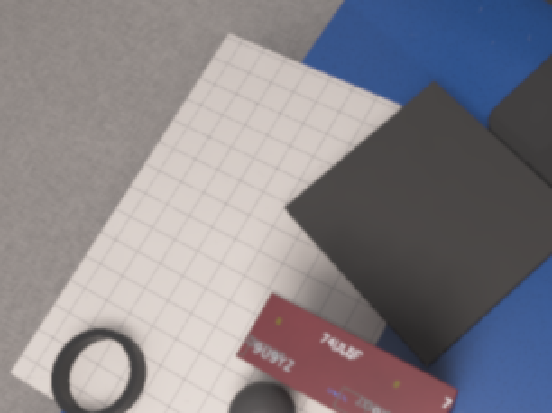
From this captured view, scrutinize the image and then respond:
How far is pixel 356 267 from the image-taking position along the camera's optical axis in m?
0.73

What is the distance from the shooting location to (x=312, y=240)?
0.77 m

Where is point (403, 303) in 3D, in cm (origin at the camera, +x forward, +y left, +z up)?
(70.7, -12.8, -9.8)

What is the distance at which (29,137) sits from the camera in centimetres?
165.0

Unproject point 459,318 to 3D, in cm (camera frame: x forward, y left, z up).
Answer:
(68.9, -18.1, -11.1)

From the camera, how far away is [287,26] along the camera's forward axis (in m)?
1.61

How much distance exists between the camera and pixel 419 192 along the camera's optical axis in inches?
29.22

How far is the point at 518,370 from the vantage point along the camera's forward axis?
685mm

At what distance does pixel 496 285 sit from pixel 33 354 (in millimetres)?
499

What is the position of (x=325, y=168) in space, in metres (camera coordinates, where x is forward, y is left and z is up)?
(0.803, -0.056, 0.043)

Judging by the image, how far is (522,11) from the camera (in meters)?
0.82

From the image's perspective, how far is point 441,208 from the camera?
73.1 cm

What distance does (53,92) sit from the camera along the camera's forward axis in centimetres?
167.9
